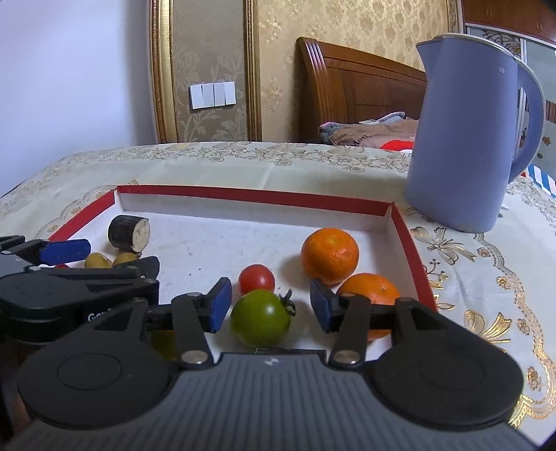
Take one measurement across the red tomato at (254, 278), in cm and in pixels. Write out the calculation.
Real size ≈ 2.4 cm
Edge pixels: (238, 280), (273, 276)
Size in the image = sqrt((273 - 238)^2 + (280 - 276)^2) = 35 px
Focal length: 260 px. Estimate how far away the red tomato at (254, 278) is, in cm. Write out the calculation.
Depth = focal length * real size / size in the image = 260 * 2.4 / 35 = 17.8 cm
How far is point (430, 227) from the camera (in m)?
0.251
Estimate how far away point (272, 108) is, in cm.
104.1
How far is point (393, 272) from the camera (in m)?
0.190
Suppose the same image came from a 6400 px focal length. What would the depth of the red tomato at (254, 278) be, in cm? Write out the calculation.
Depth = focal length * real size / size in the image = 6400 * 2.4 / 35 = 438.9 cm
